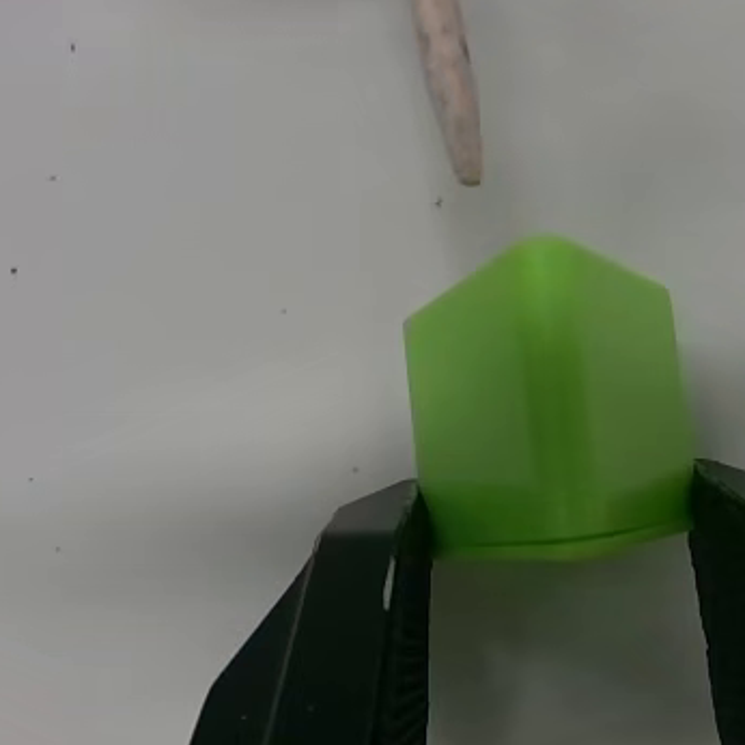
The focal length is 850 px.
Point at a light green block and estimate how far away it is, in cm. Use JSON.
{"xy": [539, 401], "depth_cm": 7.8}
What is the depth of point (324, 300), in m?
0.106
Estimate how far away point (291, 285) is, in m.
0.106
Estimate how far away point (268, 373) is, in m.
0.105
